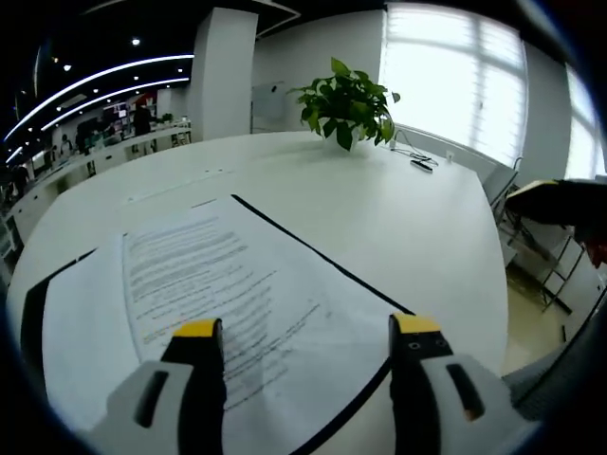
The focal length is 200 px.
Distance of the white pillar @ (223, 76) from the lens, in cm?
186.9 cm

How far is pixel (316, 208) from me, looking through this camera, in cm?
30.1 cm

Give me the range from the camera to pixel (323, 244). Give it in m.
0.229 m

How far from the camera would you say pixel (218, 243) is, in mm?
200 mm

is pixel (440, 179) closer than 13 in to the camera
no

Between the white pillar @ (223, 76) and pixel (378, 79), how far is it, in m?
1.931 m

